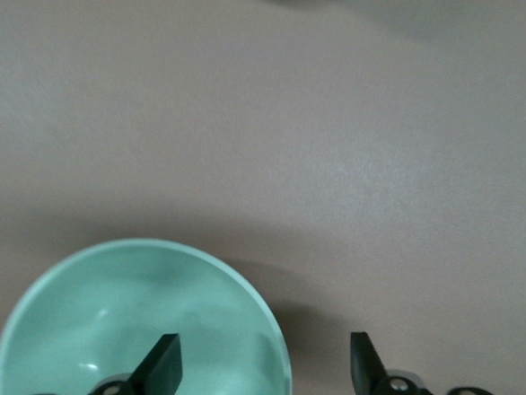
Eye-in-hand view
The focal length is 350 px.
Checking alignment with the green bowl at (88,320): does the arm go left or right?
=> Left.
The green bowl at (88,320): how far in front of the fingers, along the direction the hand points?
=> 3.3 cm.
